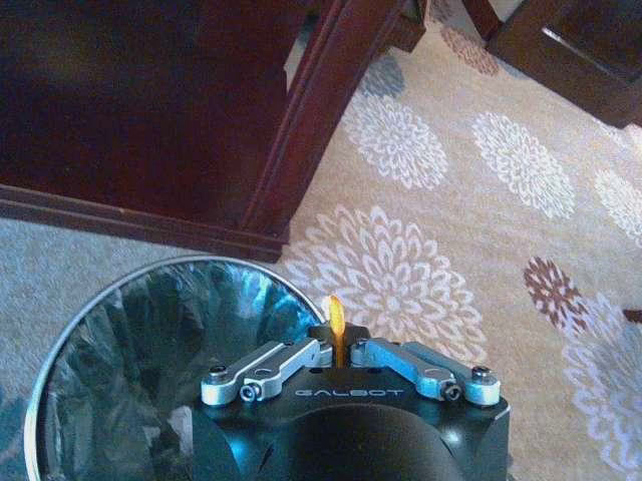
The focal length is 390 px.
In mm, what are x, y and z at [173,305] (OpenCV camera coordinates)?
(-120, 52, 329)

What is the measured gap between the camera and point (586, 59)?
5.559ft

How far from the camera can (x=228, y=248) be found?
25.72 inches

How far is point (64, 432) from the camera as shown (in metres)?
0.248

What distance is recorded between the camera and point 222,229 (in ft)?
2.086

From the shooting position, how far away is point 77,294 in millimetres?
553

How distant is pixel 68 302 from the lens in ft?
1.787

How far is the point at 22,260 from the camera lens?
21.44 inches

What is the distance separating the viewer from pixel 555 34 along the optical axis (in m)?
1.644

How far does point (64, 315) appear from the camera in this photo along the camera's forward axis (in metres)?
0.533
